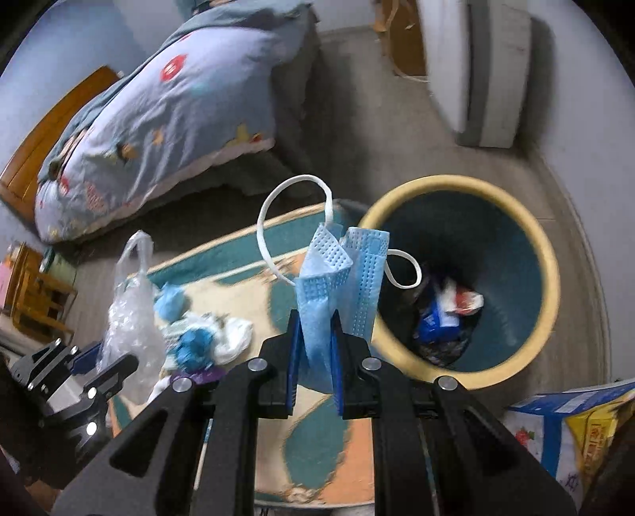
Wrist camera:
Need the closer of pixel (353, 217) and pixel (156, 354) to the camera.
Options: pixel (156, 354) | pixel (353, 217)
pixel (156, 354)

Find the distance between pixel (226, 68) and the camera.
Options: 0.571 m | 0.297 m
0.297 m

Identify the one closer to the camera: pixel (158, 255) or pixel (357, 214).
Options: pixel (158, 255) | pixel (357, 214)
pixel (357, 214)

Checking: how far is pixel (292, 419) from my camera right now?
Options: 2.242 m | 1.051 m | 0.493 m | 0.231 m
0.231 m

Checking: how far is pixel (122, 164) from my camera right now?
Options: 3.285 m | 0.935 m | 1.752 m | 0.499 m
0.499 m

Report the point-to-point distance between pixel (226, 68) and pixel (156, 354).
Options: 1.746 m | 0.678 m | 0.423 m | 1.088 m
0.423 m

